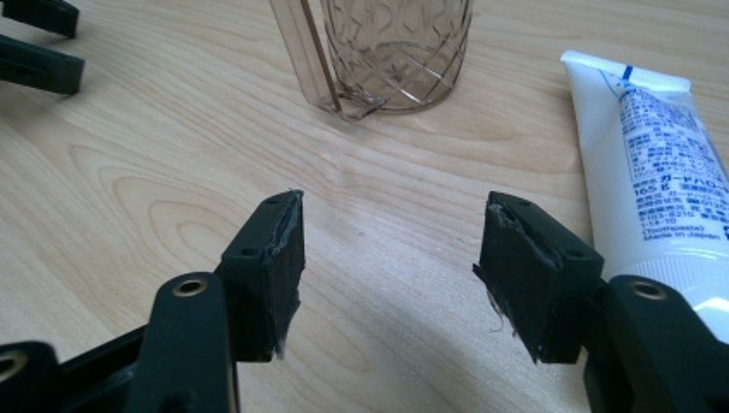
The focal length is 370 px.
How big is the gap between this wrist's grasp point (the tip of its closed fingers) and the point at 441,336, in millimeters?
44

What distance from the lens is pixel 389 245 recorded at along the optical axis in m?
0.15

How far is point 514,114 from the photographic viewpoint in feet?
0.62

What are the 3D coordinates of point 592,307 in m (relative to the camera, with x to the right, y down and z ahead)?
(0.044, 0.019, 0.071)

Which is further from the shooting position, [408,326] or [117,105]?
[117,105]

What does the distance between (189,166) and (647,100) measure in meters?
0.20

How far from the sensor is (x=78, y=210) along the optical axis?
17.6 centimetres

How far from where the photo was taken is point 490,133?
0.18 meters

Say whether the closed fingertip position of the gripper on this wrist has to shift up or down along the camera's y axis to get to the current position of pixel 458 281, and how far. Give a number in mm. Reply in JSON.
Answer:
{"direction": "down", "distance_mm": 19}

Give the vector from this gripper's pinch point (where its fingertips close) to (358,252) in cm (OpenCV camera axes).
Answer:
(-1.1, 1.0, 3.8)

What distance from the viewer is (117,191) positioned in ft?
0.59

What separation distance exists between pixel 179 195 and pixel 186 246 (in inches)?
1.21

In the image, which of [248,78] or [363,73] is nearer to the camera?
[363,73]

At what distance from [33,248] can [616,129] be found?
0.819 ft

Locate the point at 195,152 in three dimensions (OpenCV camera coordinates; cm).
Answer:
(-8.7, -2.9, 19.2)

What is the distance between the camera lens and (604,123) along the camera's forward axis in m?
0.15

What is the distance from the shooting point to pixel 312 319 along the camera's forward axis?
13.6 centimetres

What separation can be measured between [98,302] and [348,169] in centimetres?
11.6

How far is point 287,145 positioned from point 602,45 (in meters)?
0.19

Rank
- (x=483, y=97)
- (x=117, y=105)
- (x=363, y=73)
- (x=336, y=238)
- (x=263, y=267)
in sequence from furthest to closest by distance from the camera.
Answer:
1. (x=117, y=105)
2. (x=483, y=97)
3. (x=363, y=73)
4. (x=336, y=238)
5. (x=263, y=267)

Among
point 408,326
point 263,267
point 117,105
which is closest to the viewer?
point 263,267

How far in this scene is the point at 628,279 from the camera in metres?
0.07

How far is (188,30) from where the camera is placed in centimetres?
27.0

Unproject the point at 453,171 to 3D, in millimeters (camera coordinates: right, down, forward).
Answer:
(41, -17, 171)

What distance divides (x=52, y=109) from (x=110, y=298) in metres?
0.15

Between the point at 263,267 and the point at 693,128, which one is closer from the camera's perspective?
the point at 263,267

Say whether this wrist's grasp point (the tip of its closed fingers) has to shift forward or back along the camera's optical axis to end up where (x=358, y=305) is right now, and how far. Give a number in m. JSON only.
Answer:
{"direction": "forward", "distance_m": 0.025}
